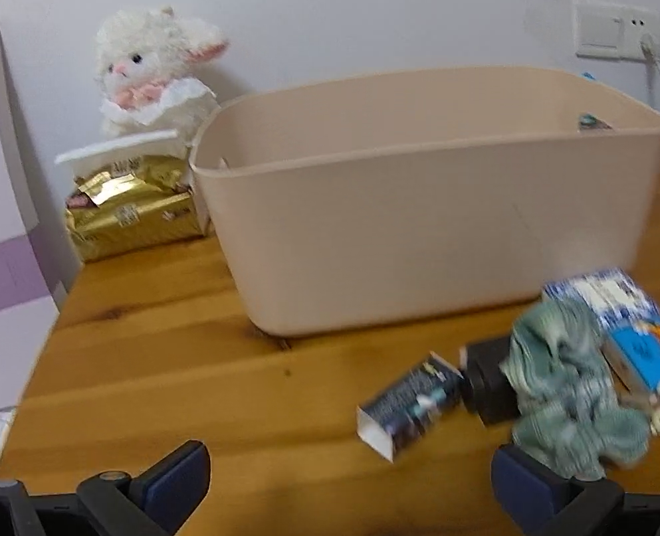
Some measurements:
How far from the black block at (489,379) is the beige plastic bin at (418,188) in mm? Digits only.
99
From the camera, how far is the white plush lamb at (156,73) in mm? Digits only.
489
Distance of the beige plastic bin at (418,188) from the lens in mm? Digits only.
242
Which is nearer in depth, pixel (106,359) or the green scrunchie at (564,388)?
green scrunchie at (564,388)
the depth at the dark small carton at (409,406) in mm? Digits only.
222
Estimate how far from the lens the black block at (489,379) is. Report lengths in mm. Digits only.
218
Which is at less depth: the wooden table at (191,375) or the gold packet at (129,213)?
wooden table
Between pixel (466,329) and pixel (405,446), which is nearer the lens?
pixel (405,446)
